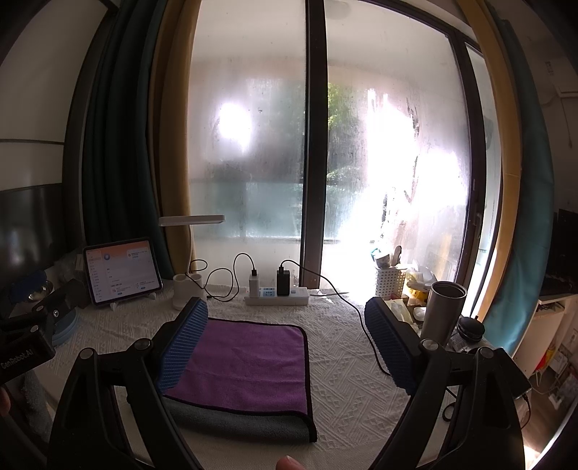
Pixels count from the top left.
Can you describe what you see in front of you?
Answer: I see a light tabletop with a purple and grey cloth, a lit screen, a power strip with plugs and cables, and a few containers, in front of a bright curtained window, with my black gripper fingers in the foreground.
Need depth of the holder at 388,282 from the camera. Tell me briefly.
Answer: 60.2cm.
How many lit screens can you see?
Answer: One
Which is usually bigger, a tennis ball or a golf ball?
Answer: A tennis ball
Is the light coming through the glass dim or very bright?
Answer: Very bright, washed out in places
distance from camera to the spot at 262,90? Tell me briefly.
Answer: Looks like 69.3cm.
